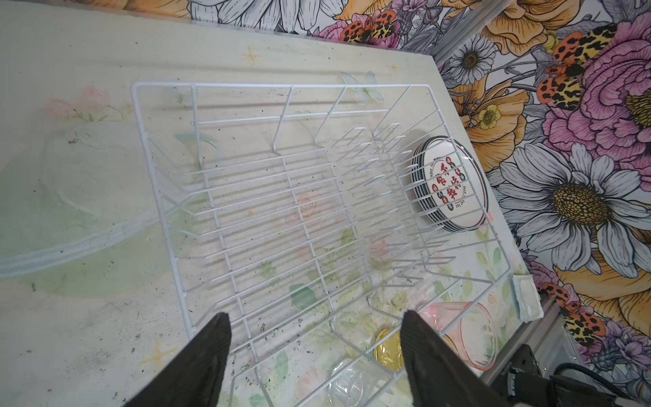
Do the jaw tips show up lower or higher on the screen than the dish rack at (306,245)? lower
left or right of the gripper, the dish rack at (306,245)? left
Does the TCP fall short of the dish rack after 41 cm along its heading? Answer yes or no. no
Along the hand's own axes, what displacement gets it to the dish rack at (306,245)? left 1.4 cm, down 13.2 cm, forward 22.1 cm
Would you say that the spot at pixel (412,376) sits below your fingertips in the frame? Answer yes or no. yes
